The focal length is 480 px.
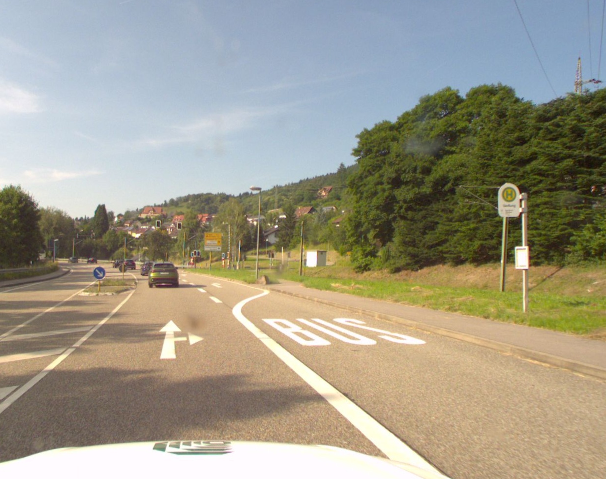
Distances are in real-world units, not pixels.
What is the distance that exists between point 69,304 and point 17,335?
7.53 m

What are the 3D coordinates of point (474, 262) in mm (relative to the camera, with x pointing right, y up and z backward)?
(14692, -2201, -48418)

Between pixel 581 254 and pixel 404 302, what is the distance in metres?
26.5

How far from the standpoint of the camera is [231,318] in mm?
12790

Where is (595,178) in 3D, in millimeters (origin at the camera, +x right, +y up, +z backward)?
(18257, 3787, -37113)

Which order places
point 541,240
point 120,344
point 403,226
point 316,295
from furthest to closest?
point 403,226, point 541,240, point 316,295, point 120,344

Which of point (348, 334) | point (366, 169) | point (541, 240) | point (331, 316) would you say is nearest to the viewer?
point (348, 334)

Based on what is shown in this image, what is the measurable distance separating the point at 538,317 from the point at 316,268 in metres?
60.8

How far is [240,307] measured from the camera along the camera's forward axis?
1612cm

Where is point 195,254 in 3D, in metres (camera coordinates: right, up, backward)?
(-14.94, -1.98, -63.57)

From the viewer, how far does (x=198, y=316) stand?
13001mm

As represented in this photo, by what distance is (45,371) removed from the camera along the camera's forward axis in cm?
617

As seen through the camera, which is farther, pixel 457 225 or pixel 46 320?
pixel 457 225

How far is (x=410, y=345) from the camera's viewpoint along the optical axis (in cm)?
952

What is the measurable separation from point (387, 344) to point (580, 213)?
33.4 metres

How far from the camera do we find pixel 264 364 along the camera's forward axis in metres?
7.12

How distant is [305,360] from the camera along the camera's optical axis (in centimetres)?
771

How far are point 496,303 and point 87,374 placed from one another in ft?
37.7

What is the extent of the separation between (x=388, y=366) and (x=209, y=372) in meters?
2.66

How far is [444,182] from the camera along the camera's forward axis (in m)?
50.5

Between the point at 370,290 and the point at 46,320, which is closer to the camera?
the point at 46,320

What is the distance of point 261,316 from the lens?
13.4 meters

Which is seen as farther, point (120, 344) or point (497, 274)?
point (497, 274)
